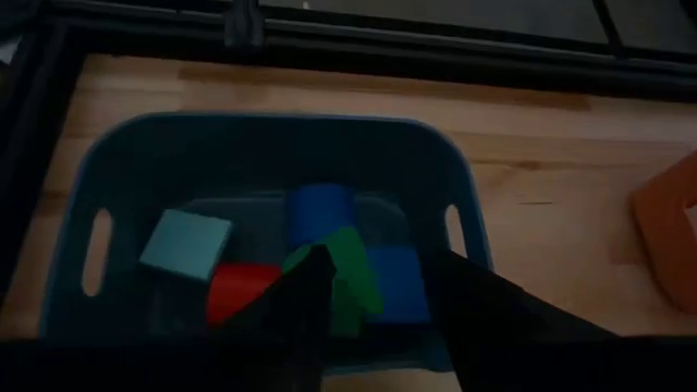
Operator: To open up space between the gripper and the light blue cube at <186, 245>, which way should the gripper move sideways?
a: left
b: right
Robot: b
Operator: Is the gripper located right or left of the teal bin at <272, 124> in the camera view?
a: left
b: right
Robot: b
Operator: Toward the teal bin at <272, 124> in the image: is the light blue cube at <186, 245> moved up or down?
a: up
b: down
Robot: a
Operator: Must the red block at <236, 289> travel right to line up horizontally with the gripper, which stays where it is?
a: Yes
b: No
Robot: a
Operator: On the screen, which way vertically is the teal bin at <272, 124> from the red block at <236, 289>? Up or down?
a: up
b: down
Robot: a
